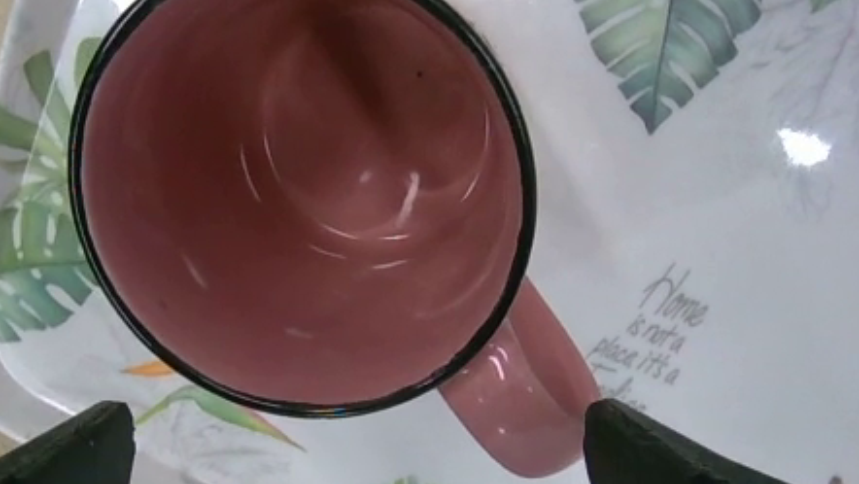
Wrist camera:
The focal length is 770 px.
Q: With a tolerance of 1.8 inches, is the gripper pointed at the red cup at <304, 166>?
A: yes
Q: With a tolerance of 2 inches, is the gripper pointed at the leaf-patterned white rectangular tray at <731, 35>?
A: no
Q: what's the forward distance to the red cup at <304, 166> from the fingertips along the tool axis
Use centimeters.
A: 10
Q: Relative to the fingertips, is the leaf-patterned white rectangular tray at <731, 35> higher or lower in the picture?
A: higher
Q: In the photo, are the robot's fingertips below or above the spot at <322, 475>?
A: above
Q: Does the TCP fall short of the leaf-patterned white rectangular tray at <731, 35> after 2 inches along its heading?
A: yes
